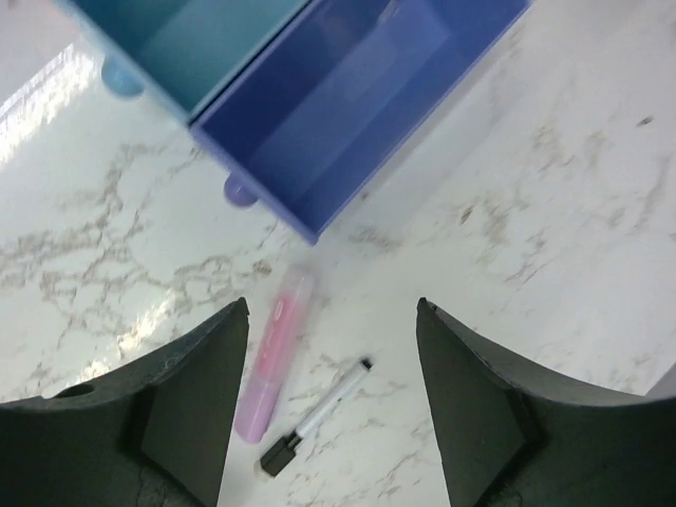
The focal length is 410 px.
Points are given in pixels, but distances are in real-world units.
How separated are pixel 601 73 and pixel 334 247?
9.61 inches

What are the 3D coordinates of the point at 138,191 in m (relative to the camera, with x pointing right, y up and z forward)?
(-0.114, 0.036, 0.238)

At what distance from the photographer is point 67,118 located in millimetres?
221

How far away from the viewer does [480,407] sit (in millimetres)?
83

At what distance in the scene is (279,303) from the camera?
0.863 feet

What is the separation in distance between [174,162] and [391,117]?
0.428 feet

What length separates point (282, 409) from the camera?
0.957ft

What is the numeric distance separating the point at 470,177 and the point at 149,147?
0.697 feet

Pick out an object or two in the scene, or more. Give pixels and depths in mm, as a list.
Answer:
- thin black pen (318, 417): 294 mm
- pink-purple marker (273, 370): 263 mm

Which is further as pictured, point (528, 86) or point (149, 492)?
point (528, 86)

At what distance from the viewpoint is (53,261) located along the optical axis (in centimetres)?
23.3

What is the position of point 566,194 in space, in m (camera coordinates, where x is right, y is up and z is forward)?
(0.182, 0.047, 0.323)

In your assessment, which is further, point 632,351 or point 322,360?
point 632,351

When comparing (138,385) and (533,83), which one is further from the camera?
(533,83)

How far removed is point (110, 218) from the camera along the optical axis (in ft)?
0.78

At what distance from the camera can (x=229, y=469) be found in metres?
0.29

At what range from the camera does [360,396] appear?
0.31 metres

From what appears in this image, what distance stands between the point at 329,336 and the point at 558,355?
20.9 centimetres
